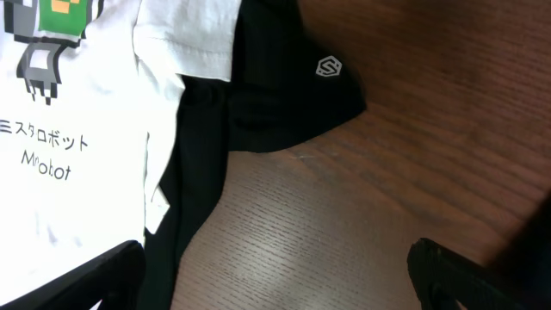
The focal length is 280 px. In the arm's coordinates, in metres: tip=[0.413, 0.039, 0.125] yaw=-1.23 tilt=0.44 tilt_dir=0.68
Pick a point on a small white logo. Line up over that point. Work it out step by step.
Small white logo: pixel (330, 65)
Spot straight below the gripper: (301, 189)
Gap right in the picture ≈ 0.022 m
Gap up in the picture ≈ 0.094 m
Picture right, in the arm's axes = (cos(yaw), sin(yaw)) = (cos(-1.23), sin(-1.23)) = (0.334, -0.942)
Picture up, in the arm's axes = (-sin(yaw), cos(yaw)) = (0.942, 0.334)
Move = gap right × picture right + gap up × picture up = 0.022 × (0.334, -0.942) + 0.094 × (0.942, 0.334) = (0.096, 0.011) m
Target = tip + move = (0.413, 0.039) + (0.096, 0.011) = (0.509, 0.050) m
Length of the move = √(0.096² + 0.011²) = 0.097 m
Lined up before the move (within 0.02 m)? 0.097 ≥ 0.02, so no
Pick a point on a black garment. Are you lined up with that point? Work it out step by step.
Black garment: pixel (259, 113)
Spot straight below the gripper: (301, 189)
Gap right in the picture ≈ -0.031 m
Gap up in the picture ≈ 0.060 m
Picture right, in the arm's axes = (cos(yaw), sin(yaw)) = (cos(-1.23), sin(-1.23)) = (0.334, -0.942)
Picture up, in the arm's axes = (-sin(yaw), cos(yaw)) = (0.942, 0.334)
Move = gap right × picture right + gap up × picture up = -0.031 × (0.334, -0.942) + 0.060 × (0.942, 0.334) = (0.046, 0.049) m
Target = tip + move = (0.413, 0.039) + (0.046, 0.049) = (0.459, 0.088) m
Length of the move = √(0.046² + 0.049²) = 0.067 m
Lined up (within 0.02 m)? 0.067 ≥ 0.02, so no
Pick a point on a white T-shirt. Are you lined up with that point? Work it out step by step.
White T-shirt: pixel (92, 87)
Spot straight below the gripper: (301, 189)
Gap right in the picture ≈ -0.162 m
Gap up in the picture ≈ 0.081 m
Picture right, in the arm's axes = (cos(yaw), sin(yaw)) = (cos(-1.23), sin(-1.23)) = (0.334, -0.942)
Picture up, in the arm's axes = (-sin(yaw), cos(yaw)) = (0.942, 0.334)
Move = gap right × picture right + gap up × picture up = -0.162 × (0.334, -0.942) + 0.081 × (0.942, 0.334) = (0.022, 0.180) m
Target = tip + move = (0.413, 0.039) + (0.022, 0.180) = (0.435, 0.219) m
Length of the move = √(0.022² + 0.180²) = 0.181 m
Lined up (within 0.02 m)? 0.181 ≥ 0.02, so no
